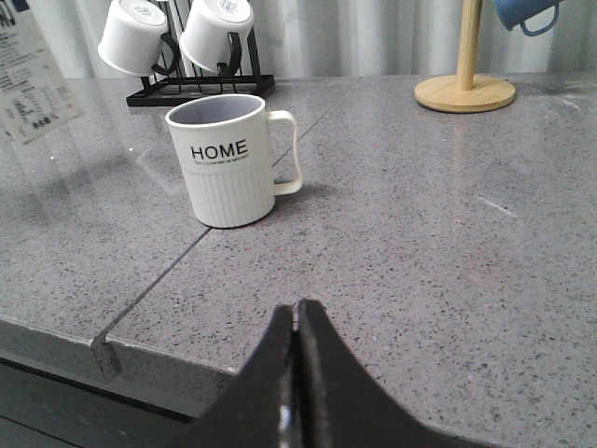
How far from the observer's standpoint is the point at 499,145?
486 millimetres

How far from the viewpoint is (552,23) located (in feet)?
1.783

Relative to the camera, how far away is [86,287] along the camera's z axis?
34.9 cm

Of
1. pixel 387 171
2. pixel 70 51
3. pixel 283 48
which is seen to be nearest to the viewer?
pixel 387 171

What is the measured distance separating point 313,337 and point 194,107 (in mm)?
341

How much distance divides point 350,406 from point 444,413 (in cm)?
18.1

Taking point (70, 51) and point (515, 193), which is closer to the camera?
point (515, 193)

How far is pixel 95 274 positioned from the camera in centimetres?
36.1

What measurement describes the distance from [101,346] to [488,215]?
0.303 metres

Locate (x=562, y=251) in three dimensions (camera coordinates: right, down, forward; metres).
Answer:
(0.186, 0.027, 0.322)

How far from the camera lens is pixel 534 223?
35.5cm

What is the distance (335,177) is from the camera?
0.464 m

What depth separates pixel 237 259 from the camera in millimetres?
358

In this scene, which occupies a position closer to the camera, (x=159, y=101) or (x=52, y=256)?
(x=52, y=256)

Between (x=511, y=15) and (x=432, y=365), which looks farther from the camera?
(x=511, y=15)

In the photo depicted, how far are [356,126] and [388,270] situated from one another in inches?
11.84

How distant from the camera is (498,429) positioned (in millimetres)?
215

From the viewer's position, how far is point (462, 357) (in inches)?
9.96

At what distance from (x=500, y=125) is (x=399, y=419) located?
0.531 m

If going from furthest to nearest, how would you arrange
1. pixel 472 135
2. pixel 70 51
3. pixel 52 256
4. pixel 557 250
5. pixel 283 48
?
1. pixel 70 51
2. pixel 283 48
3. pixel 472 135
4. pixel 52 256
5. pixel 557 250

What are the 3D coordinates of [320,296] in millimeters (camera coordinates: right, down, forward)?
(17, 56, 309)

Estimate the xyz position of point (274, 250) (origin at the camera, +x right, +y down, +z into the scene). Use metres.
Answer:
(-0.017, 0.030, 0.362)

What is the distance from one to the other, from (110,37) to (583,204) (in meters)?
0.650
